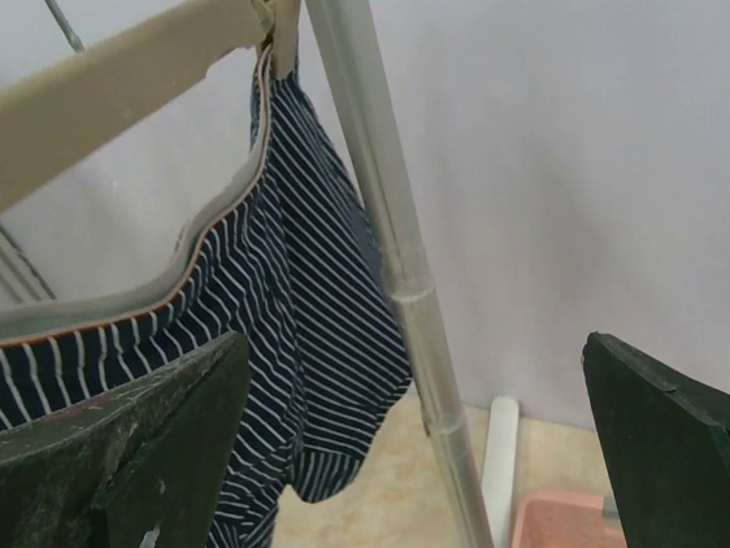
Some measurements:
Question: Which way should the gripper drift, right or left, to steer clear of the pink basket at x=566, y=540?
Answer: left

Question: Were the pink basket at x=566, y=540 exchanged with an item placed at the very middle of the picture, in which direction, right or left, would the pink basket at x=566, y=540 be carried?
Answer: left

